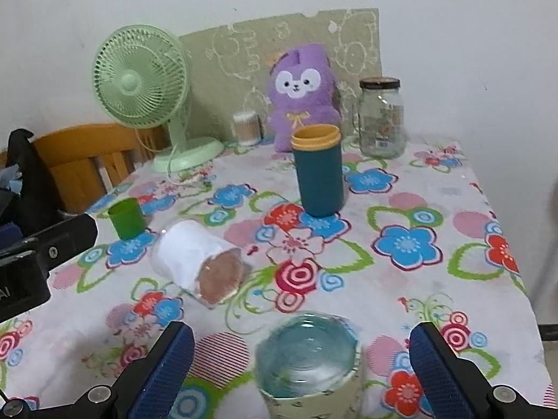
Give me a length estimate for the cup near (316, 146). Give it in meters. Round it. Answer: 0.12
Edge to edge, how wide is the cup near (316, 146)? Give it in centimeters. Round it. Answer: 6
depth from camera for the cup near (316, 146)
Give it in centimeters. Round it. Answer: 37
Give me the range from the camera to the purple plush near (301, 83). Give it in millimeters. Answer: 591
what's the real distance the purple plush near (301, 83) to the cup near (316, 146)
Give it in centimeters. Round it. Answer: 29
